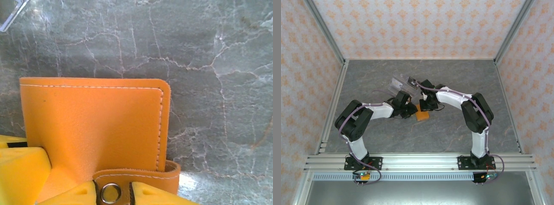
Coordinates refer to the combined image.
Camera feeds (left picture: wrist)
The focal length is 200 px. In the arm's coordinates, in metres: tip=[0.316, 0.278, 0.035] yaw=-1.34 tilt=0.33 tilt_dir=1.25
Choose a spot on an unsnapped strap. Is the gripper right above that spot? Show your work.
Unsnapped strap: at (155, 174)
Going straight down, the gripper lands at: (117, 190)
Gap right in the picture ~ 0.017 m
Gap up in the picture ~ 0.010 m
Picture right, in the arm's axes = (cos(yaw), sin(yaw)) = (cos(-1.34), sin(-1.34)) = (0.229, -0.973)
Picture up, in the arm's axes = (-sin(yaw), cos(yaw)) = (0.973, 0.229)
Move = gap right * picture right + gap up * picture up = 0.017 * (0.229, -0.973) + 0.010 * (0.973, 0.229) = (0.014, -0.014) m
Goal = tip + move = (0.316, 0.278) + (0.014, -0.014) = (0.330, 0.264) m
Distance to move = sqrt(0.014**2 + (-0.014)**2) = 0.01980 m
Lined up (within 0.02 m)? 0.01980 < 0.02, so yes
